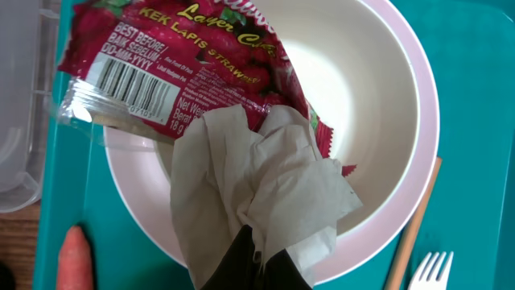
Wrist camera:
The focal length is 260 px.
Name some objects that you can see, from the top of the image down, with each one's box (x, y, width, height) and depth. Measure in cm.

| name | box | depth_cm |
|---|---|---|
| teal tray | [34, 0, 481, 290] | 16.9 |
| clear plastic container | [0, 0, 60, 213] | 15.4 |
| white bowl | [106, 0, 333, 283] | 15.0 |
| red snack wrapper | [59, 0, 273, 157] | 9.4 |
| pink plate | [105, 0, 334, 284] | 14.7 |
| brown wooden stick | [385, 158, 57, 132] | 16.4 |
| orange carrot | [56, 226, 37, 64] | 14.5 |

